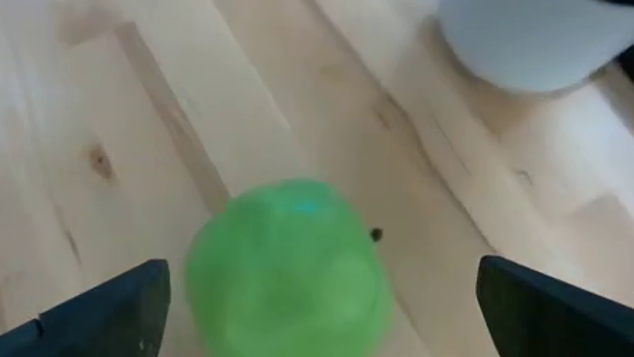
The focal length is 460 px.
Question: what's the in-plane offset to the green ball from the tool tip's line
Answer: 0.4 inches left, 0.8 inches down.

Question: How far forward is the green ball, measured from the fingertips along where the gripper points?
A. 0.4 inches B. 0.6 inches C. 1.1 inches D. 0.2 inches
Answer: C

